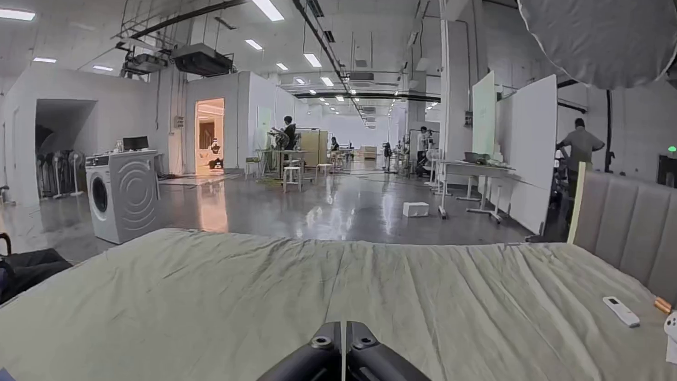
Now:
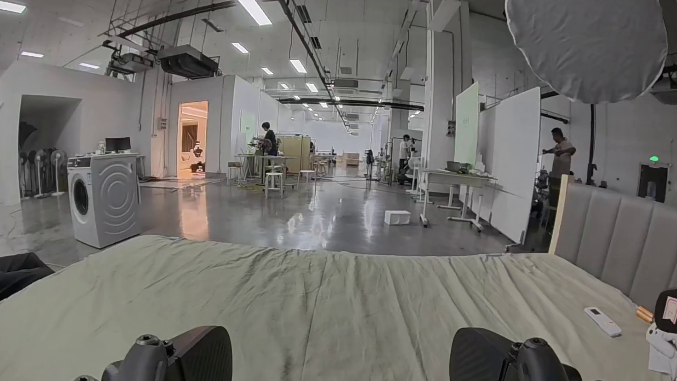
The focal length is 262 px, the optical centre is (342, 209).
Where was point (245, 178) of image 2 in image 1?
[263, 173]
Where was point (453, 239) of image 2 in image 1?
[472, 231]
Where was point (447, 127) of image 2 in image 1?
[464, 118]
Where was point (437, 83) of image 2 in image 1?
[453, 73]
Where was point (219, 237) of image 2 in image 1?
[238, 230]
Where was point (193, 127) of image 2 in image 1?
[210, 125]
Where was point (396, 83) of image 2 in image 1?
[411, 75]
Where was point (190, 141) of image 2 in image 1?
[207, 138]
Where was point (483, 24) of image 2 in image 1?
[497, 13]
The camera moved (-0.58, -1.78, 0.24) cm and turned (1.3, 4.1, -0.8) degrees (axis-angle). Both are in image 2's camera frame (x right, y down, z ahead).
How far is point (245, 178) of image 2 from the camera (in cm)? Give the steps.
Match in image 1: (263, 173)
Lens distortion: small
Corrected for the turn = (263, 173) rotated by (-1.3, -4.1, 0.8) degrees = (243, 177)
Disparity in x = 243 − 245 = -2 px, too small to triangulate
Estimated depth ≈ 616.1 cm
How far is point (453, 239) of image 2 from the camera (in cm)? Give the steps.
Match in image 1: (472, 231)
Lens distortion: too large to triangulate
Estimated depth ≈ 280.4 cm
